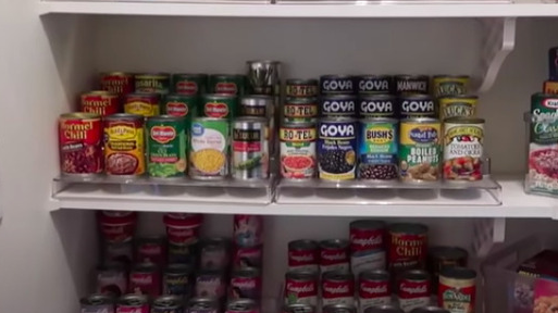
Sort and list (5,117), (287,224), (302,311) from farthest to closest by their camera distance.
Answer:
(287,224), (302,311), (5,117)

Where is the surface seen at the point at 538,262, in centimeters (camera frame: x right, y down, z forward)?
(56, 23, 154)

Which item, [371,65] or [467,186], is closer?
[467,186]

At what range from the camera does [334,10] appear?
4.34ft

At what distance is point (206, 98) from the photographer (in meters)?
1.46

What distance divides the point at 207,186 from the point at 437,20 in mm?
659

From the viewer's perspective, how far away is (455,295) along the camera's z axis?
60.9 inches

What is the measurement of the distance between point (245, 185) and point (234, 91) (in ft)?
0.81

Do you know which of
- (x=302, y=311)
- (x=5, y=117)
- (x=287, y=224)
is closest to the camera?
(x=5, y=117)

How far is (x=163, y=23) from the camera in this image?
5.57ft

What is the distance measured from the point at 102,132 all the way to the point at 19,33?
0.27 m

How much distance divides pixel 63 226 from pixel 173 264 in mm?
267

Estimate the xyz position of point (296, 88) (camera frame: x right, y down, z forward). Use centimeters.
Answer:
(4, -15, 154)

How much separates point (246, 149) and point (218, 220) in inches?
15.9

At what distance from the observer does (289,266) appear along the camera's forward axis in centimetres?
166

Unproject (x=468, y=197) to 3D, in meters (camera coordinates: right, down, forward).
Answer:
(0.38, 0.08, 1.43)

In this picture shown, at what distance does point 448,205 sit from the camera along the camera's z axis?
138 centimetres

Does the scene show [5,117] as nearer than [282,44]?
Yes

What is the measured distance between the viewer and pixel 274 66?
1.60 meters

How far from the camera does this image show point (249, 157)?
141 cm

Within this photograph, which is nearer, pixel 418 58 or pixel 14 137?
pixel 14 137

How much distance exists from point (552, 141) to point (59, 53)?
1.01m

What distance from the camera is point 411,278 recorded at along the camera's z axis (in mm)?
1554
